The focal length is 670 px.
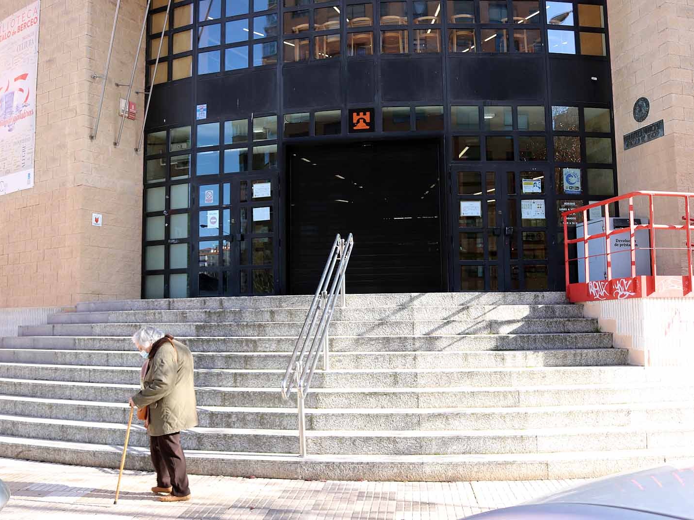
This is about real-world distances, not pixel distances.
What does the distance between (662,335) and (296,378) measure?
4.26 m

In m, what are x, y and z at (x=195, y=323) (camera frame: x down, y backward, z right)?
(0.87, -9.14, -2.06)

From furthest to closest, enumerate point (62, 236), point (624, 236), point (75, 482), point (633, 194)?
point (62, 236)
point (624, 236)
point (633, 194)
point (75, 482)

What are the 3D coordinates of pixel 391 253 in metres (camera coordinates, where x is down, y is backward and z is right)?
(-0.12, -12.33, 0.82)

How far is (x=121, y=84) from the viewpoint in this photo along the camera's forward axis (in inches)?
516

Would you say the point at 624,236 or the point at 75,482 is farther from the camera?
the point at 624,236

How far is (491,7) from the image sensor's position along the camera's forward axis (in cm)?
1248

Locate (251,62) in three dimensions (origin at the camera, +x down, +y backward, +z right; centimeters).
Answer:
(-383, -1298, -184)

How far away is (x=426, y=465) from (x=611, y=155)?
8239mm

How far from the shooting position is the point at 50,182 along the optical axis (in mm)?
12636

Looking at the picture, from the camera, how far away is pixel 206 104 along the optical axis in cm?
1327

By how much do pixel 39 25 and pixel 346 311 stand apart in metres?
9.37

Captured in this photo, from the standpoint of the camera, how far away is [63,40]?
12858 mm

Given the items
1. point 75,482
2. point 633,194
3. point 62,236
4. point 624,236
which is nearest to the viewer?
point 75,482

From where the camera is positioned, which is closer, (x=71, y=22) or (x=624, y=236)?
(x=624, y=236)

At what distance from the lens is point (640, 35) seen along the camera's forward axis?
1143 cm

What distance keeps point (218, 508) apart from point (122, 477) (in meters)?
1.51

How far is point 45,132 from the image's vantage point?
12.9 m

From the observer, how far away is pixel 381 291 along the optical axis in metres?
12.3

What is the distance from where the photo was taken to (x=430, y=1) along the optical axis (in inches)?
492

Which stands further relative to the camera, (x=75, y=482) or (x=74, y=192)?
(x=74, y=192)

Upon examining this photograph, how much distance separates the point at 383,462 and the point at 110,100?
31.7 feet

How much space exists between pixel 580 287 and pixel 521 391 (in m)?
2.56
